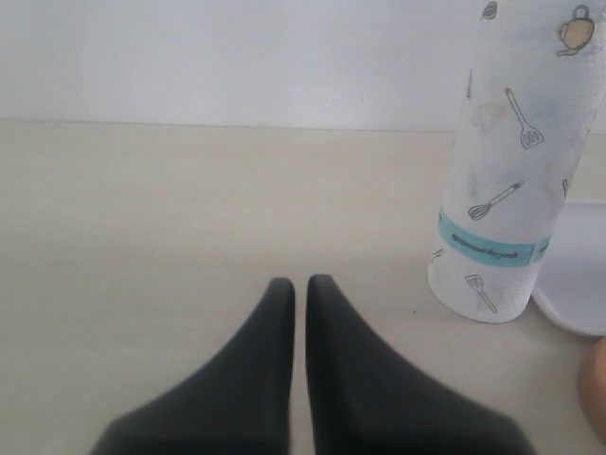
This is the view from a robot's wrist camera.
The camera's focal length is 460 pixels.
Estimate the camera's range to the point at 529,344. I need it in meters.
0.353 meters
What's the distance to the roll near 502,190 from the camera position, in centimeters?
31.2 centimeters
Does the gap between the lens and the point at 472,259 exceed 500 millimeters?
no
